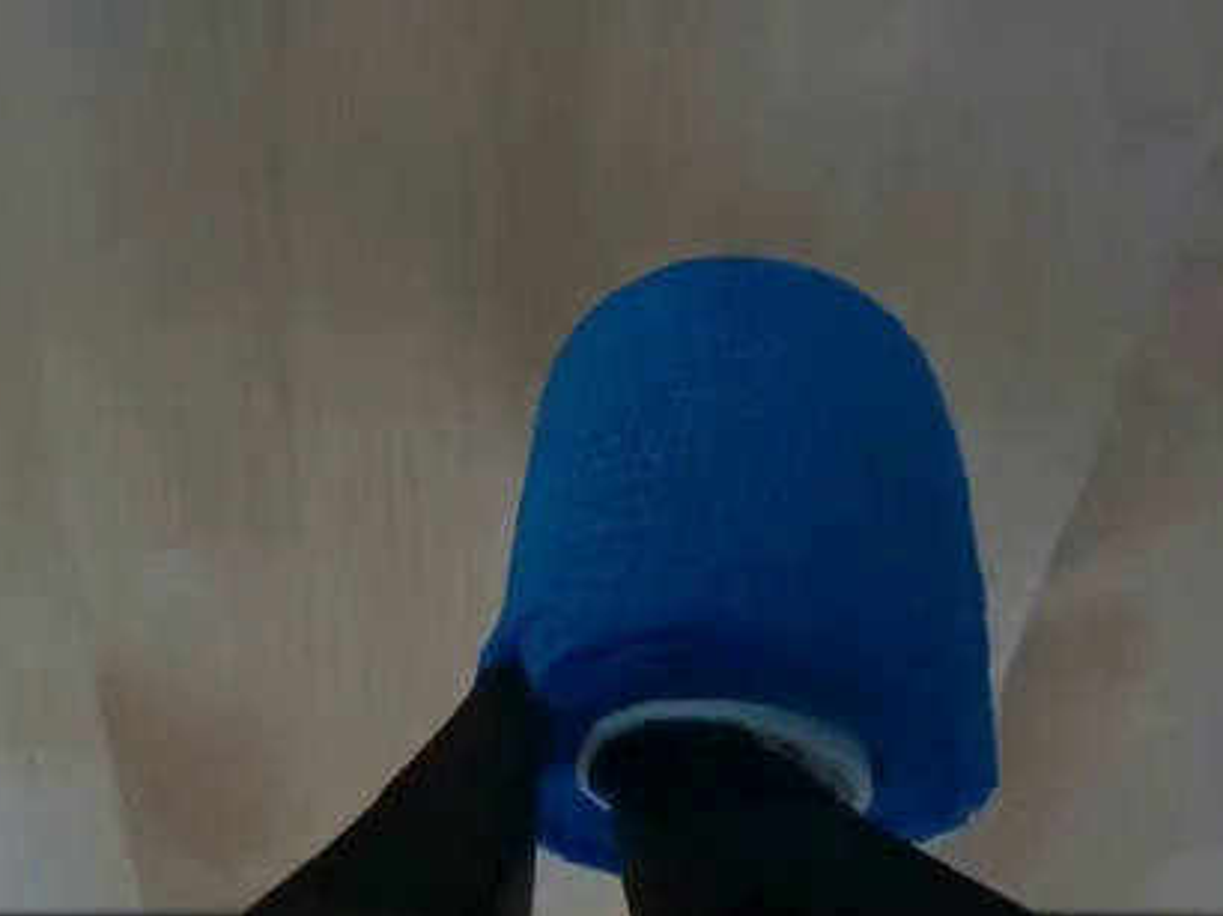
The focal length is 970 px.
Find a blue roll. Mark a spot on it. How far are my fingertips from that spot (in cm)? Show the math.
Where the fingertips would meet: pixel (572, 714), depth ≈ 11.0 cm
Blue roll: pixel (747, 568), depth ≈ 8.6 cm
Ahead = object depth - fingertip depth = 8.6 - 11.0 = -2.4 cm
Right of the fingertips ≈ 1.3 cm
Down from the fingertips ≈ -1.7 cm
Straight-line distance = sqrt(ahead^2 + right^2 + down^2) = sqrt((-2.4)^2 + 1.3^2 + (-1.7)^2) = 3.2 cm
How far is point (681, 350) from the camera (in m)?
0.100
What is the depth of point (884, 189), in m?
0.138
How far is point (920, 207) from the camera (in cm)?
13.9
